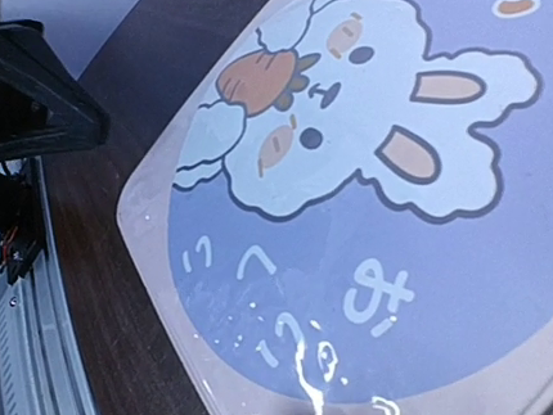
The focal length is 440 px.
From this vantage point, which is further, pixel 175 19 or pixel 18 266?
pixel 175 19

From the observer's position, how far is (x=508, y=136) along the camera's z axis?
91 millimetres

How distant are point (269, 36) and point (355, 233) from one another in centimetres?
10.2

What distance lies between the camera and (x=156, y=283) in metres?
0.153

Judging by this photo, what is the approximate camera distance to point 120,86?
1.380ft

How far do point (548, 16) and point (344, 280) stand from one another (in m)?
0.091

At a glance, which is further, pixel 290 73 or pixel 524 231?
pixel 290 73

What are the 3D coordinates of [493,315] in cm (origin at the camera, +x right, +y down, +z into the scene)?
(4.4, 2.2, 7.9)

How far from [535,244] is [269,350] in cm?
7.0

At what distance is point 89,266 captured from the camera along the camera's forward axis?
0.307 m

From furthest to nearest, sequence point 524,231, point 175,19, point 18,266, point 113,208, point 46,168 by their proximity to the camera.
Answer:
1. point 46,168
2. point 175,19
3. point 18,266
4. point 113,208
5. point 524,231

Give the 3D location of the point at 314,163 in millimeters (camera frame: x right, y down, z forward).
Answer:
(11, -13, 125)

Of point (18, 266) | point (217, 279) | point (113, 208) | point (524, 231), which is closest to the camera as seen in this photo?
point (524, 231)

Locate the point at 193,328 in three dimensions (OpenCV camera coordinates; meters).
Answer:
(-0.026, 0.038, 0.132)

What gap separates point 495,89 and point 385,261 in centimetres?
5.1

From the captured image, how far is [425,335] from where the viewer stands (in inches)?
3.37

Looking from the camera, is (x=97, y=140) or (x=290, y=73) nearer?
(x=290, y=73)

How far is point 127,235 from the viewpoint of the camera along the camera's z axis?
0.583 ft

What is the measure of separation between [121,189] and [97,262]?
6.0 centimetres

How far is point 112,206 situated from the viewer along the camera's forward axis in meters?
0.321

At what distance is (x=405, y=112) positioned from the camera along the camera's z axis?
0.111 meters

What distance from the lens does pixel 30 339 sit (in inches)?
12.67
